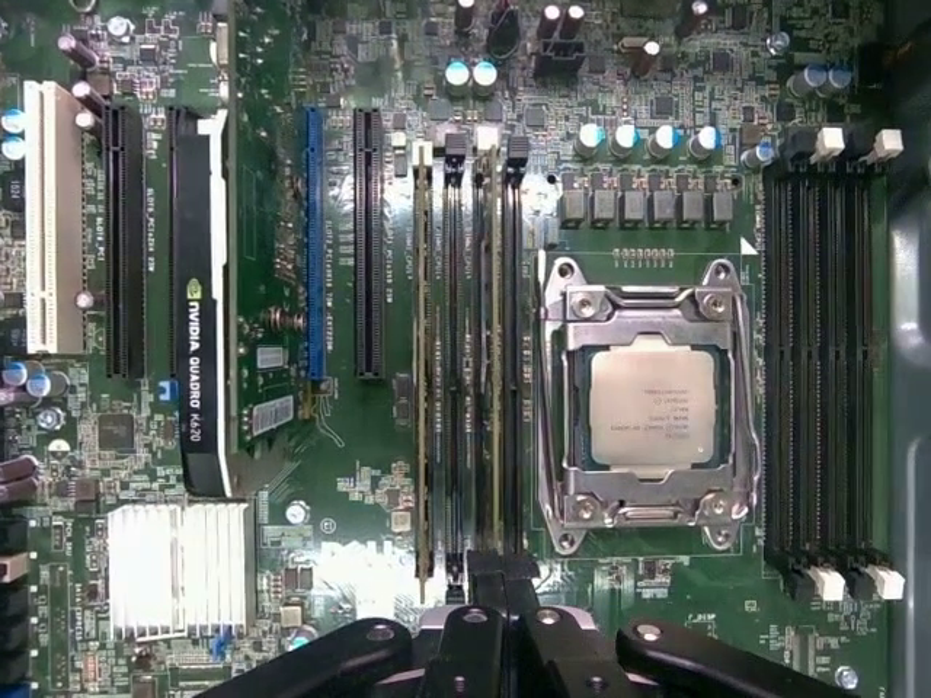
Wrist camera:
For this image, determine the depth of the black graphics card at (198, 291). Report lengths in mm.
128 millimetres

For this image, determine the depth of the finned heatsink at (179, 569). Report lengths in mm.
187 millimetres

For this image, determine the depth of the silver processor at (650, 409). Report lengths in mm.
195 millimetres

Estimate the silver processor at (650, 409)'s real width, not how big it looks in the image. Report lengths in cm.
4.4 centimetres

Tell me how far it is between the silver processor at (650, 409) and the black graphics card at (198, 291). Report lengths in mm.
144 millimetres

